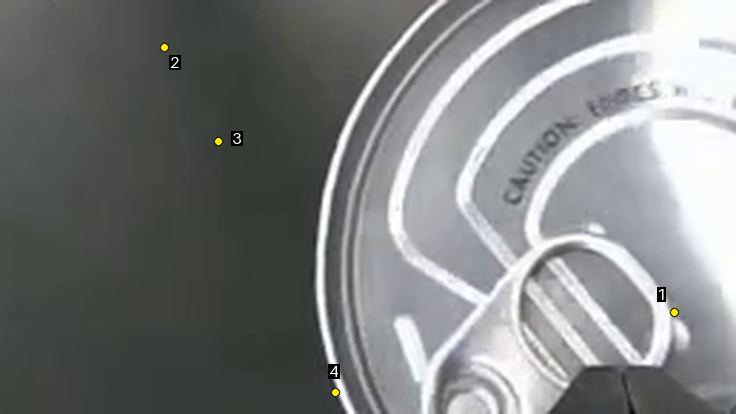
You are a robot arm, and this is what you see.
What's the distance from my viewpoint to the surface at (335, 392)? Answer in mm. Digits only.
130
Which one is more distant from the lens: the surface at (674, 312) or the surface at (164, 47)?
surface at (164, 47)
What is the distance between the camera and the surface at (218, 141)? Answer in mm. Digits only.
152
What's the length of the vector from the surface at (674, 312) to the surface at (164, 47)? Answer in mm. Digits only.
96
